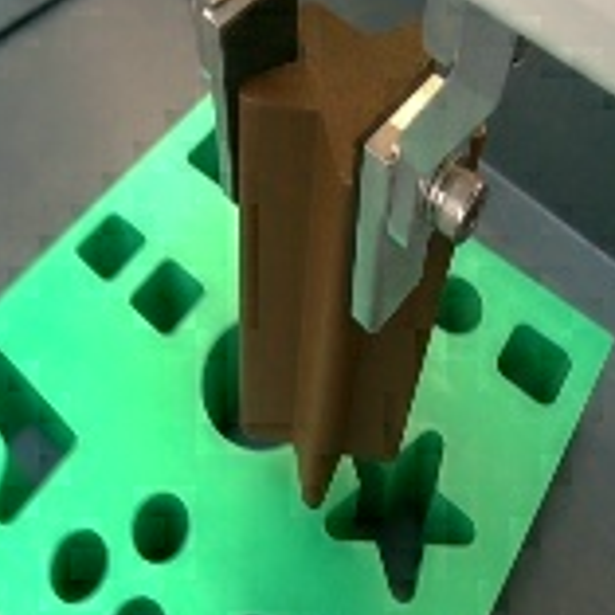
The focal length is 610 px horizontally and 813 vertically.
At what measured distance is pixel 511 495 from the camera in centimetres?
23.8

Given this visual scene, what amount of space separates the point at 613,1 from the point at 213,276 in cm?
23.3

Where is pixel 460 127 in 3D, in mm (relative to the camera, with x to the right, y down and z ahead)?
(25, -22, 105)

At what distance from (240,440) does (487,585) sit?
12.9cm

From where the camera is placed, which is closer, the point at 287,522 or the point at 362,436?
the point at 362,436

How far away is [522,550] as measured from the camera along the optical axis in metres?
0.279

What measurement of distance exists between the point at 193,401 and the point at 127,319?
0.047 meters

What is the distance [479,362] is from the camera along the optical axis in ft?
0.884

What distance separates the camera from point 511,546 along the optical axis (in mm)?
228

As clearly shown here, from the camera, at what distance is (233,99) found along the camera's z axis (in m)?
0.138

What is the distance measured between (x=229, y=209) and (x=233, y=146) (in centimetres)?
16.7

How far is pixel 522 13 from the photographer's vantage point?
0.250ft

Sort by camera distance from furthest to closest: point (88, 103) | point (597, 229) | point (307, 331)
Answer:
point (88, 103) → point (597, 229) → point (307, 331)

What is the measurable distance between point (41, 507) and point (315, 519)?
0.107m

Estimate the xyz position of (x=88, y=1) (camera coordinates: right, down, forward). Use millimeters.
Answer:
(-174, -182, 487)

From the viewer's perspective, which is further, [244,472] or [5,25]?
[5,25]

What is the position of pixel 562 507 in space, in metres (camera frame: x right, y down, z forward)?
(0.121, 0.071, 0.290)

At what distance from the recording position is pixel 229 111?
0.139 metres

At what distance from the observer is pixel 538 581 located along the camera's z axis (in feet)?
0.893

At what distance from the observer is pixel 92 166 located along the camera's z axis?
39.7cm

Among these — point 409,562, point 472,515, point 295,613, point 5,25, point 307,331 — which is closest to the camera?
point 307,331

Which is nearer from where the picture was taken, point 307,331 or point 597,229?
point 307,331

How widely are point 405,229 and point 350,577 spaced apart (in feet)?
0.450
